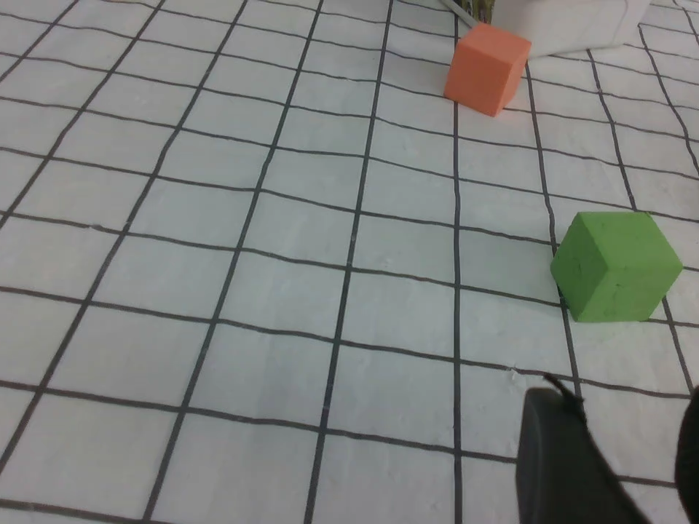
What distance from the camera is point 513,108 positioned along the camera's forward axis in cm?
42.1

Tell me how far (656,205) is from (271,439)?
258 mm

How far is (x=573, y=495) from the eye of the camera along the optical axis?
7.6 centimetres

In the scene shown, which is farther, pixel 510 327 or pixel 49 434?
pixel 510 327

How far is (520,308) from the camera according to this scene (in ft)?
0.958

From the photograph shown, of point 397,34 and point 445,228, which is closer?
point 445,228

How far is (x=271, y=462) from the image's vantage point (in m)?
0.225

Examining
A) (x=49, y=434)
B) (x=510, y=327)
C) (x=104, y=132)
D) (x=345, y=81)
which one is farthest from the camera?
(x=345, y=81)

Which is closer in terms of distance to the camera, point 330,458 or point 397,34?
point 330,458

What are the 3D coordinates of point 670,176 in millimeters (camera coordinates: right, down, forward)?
(193, -51, 390)

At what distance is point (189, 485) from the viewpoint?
0.218 meters

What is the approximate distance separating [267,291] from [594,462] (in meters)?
0.207

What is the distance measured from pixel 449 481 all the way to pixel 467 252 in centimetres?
12.1

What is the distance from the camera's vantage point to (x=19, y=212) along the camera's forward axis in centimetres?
29.8

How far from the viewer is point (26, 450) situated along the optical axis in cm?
21.9

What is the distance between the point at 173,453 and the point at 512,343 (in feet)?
0.467

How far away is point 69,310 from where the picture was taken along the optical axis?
10.33 inches

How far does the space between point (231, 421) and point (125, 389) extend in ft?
0.131

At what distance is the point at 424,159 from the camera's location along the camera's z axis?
1.203 ft

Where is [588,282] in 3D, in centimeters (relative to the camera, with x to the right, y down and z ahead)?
(10.3, 0.9, 28.1)

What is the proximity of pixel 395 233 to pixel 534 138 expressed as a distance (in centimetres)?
13.6

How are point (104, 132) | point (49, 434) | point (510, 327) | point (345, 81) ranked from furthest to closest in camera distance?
point (345, 81)
point (104, 132)
point (510, 327)
point (49, 434)

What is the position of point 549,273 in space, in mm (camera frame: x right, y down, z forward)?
(96, 5, 312)
